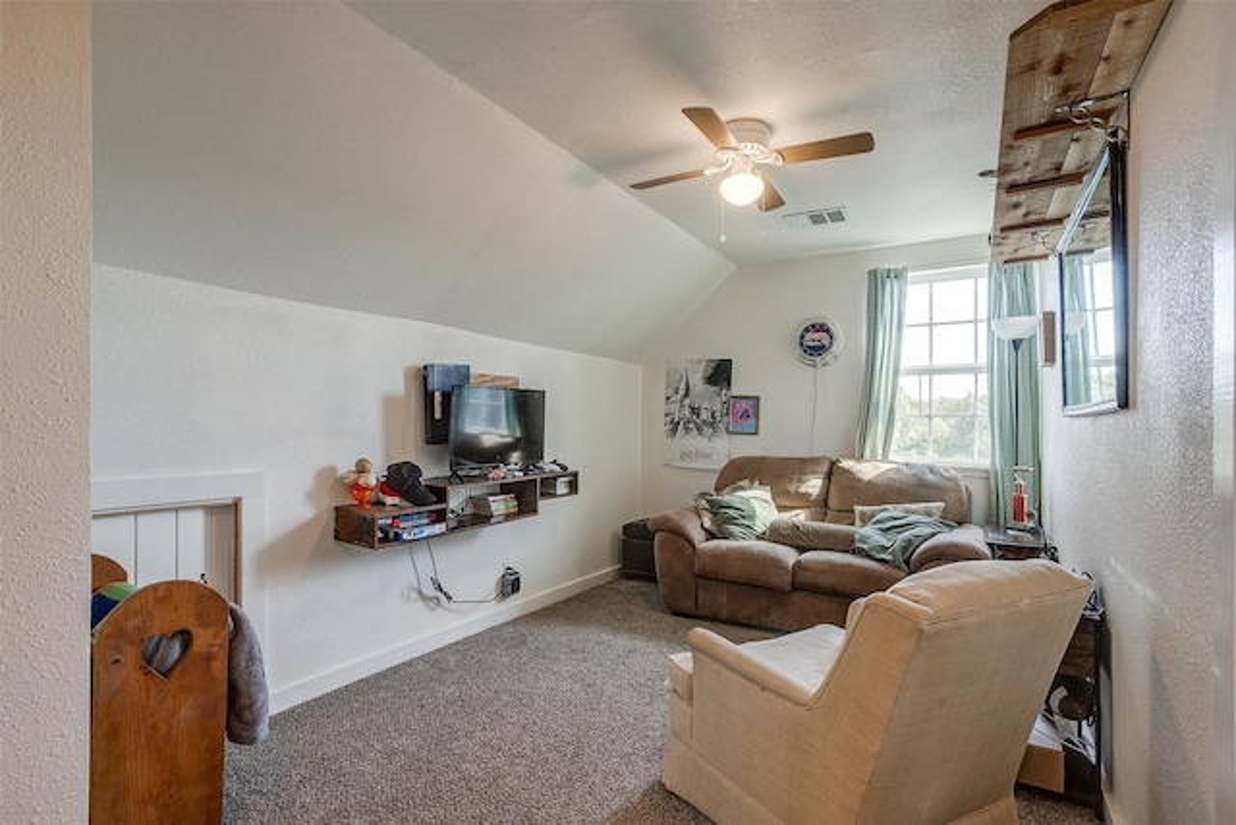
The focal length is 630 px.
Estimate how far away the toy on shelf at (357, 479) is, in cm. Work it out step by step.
Edge pixels: (362, 457), (362, 508)
Actual size ≈ 24.8 cm
Size in the image = 508 − 457 = 51 px
Depth = focal length × actual size / size in the image = 630 × 24.8 / 51 = 306.4 cm
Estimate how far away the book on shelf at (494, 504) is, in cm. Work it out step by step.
Edge pixels: (470, 506), (518, 504)
Actual size ≈ 28.4 cm
Size in the image = √((518 − 470)² + (506 − 504)²) = 48 px
Depth = focal length × actual size / size in the image = 630 × 28.4 / 48 = 372.8 cm
